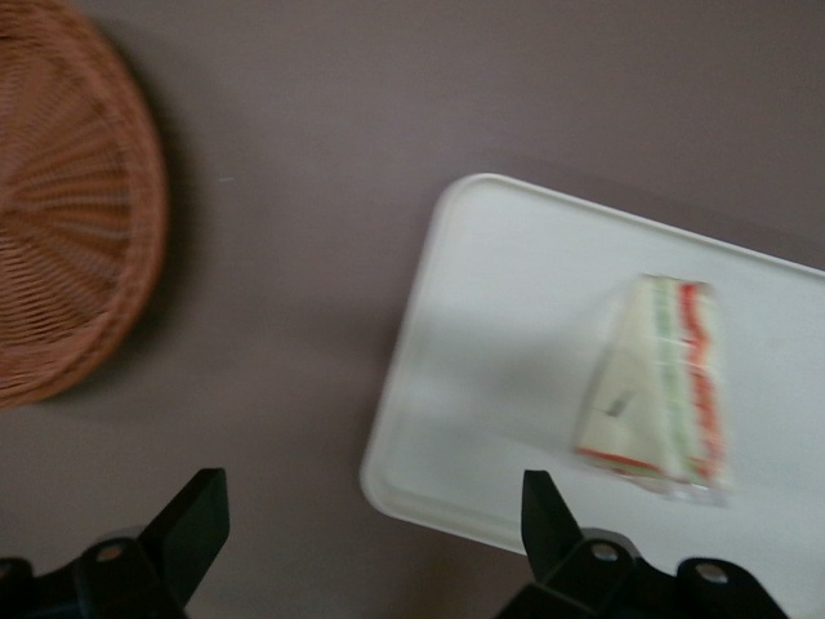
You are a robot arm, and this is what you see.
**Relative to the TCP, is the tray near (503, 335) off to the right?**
yes

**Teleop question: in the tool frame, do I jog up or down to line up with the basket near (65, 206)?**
up

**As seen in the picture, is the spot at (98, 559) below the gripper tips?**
yes

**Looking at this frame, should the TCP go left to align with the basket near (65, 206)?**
yes

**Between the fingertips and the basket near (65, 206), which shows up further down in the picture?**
the fingertips

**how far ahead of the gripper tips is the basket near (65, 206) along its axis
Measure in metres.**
0.213 m

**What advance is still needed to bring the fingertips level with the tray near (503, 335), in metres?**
0.205 m

